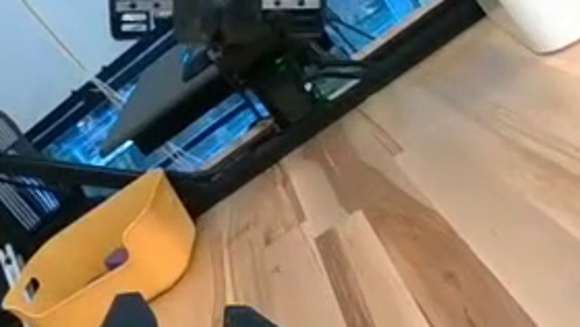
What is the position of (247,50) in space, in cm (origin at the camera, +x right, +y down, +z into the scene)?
(-4.8, -11.9, 72.6)

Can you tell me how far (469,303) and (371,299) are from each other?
0.072 m

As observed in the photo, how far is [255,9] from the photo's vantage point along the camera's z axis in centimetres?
56.5

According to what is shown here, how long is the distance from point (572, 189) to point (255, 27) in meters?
0.275

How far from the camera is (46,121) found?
11.227 ft

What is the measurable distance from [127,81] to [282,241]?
294.1 centimetres

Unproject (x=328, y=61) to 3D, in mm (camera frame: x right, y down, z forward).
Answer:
(40, -116, 802)

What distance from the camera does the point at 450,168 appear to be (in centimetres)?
52.4

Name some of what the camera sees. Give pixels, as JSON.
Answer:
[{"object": "yellow bin", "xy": [104, 265]}]

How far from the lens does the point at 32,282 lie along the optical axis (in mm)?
724

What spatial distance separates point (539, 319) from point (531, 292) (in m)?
0.021

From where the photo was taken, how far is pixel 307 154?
0.734 meters

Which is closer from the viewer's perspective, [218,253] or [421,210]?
[421,210]

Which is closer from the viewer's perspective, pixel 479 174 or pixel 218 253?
pixel 479 174

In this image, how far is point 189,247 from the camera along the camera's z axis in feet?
2.207

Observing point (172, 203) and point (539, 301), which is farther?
point (172, 203)

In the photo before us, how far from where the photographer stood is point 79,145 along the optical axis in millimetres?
3489

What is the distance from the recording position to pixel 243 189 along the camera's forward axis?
2.492 ft
